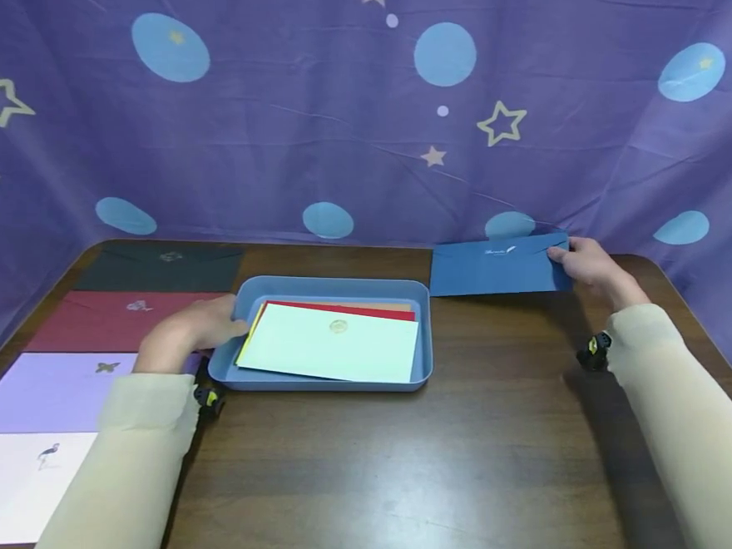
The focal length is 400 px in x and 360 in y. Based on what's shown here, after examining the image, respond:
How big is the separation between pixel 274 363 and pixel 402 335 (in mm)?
172

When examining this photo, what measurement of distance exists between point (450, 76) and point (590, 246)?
1.025ft

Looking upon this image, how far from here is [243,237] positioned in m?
0.72

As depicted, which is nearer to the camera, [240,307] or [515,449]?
[515,449]

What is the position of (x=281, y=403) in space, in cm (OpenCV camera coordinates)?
(-10.1, 17.5, 50.7)

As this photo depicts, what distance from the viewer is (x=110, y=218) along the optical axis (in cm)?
68.9

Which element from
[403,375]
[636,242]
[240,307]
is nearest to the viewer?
[403,375]

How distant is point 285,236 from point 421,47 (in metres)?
0.40

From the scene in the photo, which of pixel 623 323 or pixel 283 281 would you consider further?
pixel 283 281

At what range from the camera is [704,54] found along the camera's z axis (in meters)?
0.43

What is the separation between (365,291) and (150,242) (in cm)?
39.5

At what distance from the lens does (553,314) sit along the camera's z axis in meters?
0.60

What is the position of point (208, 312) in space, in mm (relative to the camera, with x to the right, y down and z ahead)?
(-173, 47, 473)

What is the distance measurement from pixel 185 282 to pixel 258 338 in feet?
0.63

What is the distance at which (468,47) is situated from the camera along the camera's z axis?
17.32 inches

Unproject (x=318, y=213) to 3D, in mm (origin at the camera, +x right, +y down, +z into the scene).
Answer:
(-75, -110, 660)

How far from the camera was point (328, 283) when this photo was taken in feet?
1.98

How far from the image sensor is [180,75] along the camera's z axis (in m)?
0.47

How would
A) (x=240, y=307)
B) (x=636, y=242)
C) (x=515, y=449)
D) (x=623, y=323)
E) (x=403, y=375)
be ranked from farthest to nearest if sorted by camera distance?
(x=636, y=242)
(x=240, y=307)
(x=403, y=375)
(x=515, y=449)
(x=623, y=323)

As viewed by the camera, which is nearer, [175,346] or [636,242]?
[175,346]

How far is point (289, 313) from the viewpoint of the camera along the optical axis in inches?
23.05

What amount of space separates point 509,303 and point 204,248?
1.714 ft

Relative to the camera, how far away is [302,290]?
602 millimetres
